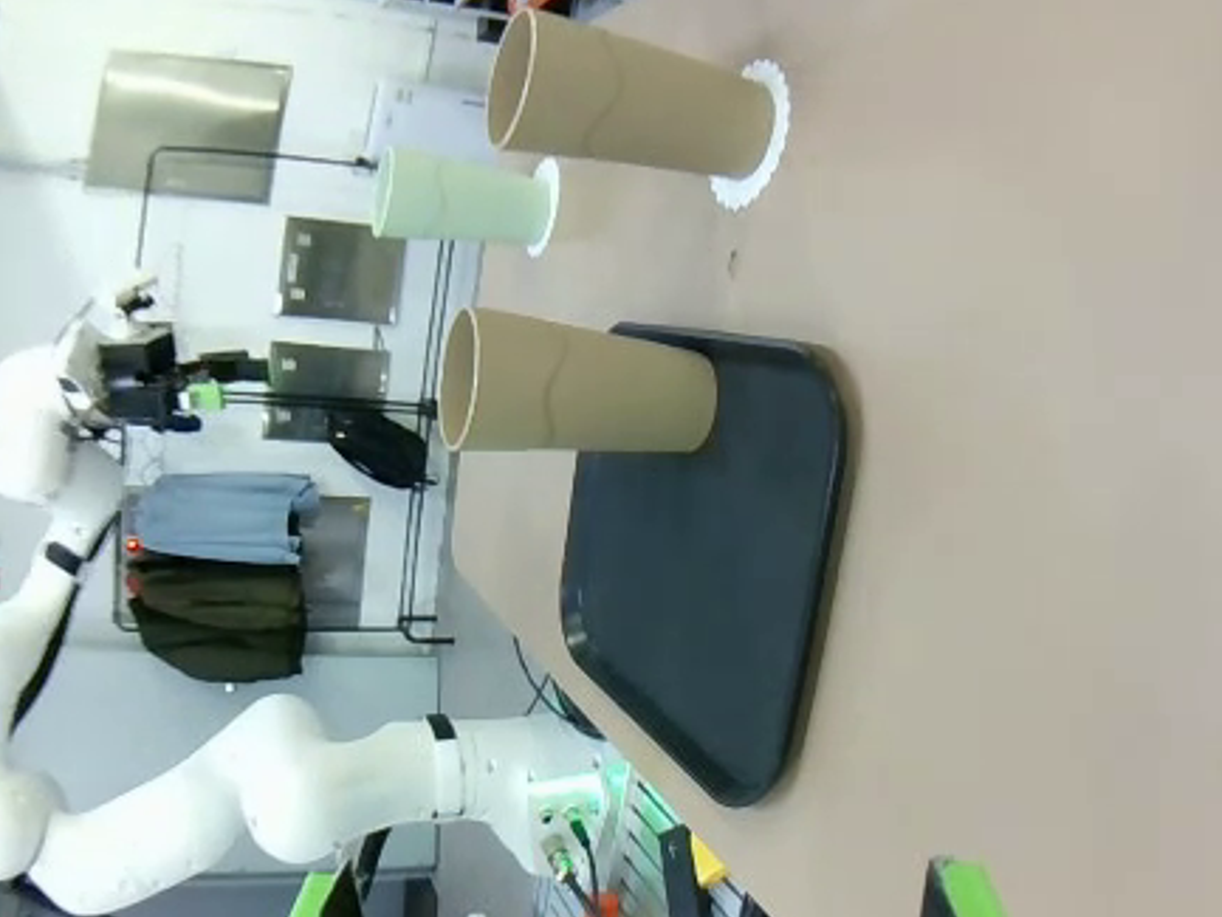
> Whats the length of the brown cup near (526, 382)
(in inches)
about 6.6in
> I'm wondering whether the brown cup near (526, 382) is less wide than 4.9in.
yes
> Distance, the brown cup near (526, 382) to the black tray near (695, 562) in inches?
about 6.4in
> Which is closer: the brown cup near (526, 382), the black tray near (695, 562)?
the brown cup
